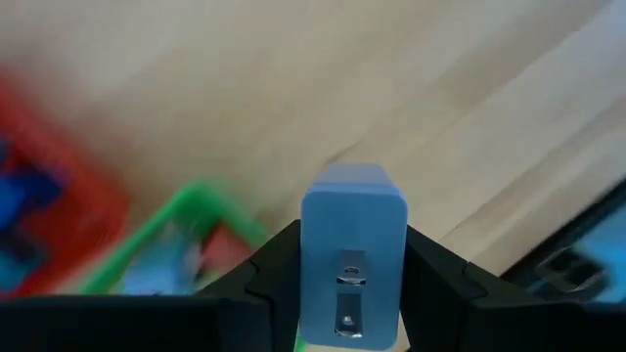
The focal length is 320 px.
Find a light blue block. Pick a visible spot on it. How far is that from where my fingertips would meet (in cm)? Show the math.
Where the fingertips would meet: pixel (345, 234), depth ≈ 11.0 cm
Light blue block: pixel (353, 231), depth ≈ 8.1 cm
Forward = object depth - fingertip depth = 8.1 - 11.0 = -2.9 cm
Right of the fingertips ≈ 0.0 cm
Down from the fingertips ≈ -0.6 cm
Total distance = sqrt(forward^2 + right^2 + down^2) = sqrt((-2.9)^2 + 0.0^2 + (-0.6)^2) = 3.0 cm
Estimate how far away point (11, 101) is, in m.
0.21
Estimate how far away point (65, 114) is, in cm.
22.3
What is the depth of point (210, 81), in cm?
24.1
